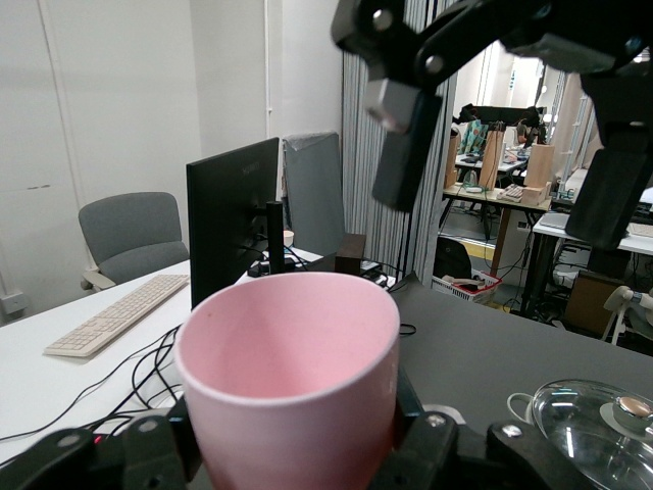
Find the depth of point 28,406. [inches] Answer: 30.4 in
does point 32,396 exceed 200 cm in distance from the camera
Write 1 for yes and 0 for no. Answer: 0
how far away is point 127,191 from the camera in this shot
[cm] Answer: 231.9 cm
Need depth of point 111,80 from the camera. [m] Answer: 2.107 m
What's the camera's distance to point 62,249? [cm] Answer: 210.5 cm
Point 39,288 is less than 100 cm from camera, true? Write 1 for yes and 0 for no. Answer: 0
